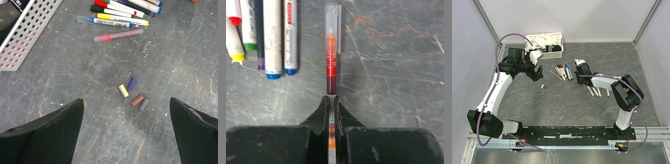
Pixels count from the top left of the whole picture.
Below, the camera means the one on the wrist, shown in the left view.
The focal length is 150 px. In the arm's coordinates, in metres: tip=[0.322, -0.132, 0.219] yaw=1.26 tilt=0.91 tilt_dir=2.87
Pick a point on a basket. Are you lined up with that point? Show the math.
Basket: at (25, 34)
Where the gripper would land if lowered vertically: (131, 92)
Gap right in the picture: about -0.224 m
Gap up in the picture: about 0.129 m
Picture right, in the arm's axes = (cos(yaw), sin(yaw)) = (cos(1.26), sin(1.26)) = (0.306, 0.952)
Picture up, in the arm's axes = (-sin(yaw), cos(yaw)) = (-0.952, 0.306)
Move = gap right * picture right + gap up * picture up = -0.224 * (0.306, 0.952) + 0.129 * (-0.952, 0.306) = (-0.191, -0.174) m
New position = tip + move = (0.322, -0.132) + (-0.191, -0.174) = (0.131, -0.306) m
Length of the move = sqrt((-0.191)^2 + (-0.174)^2) = 0.258 m
Lined up (within 0.02 m)? 0.258 >= 0.02, so no
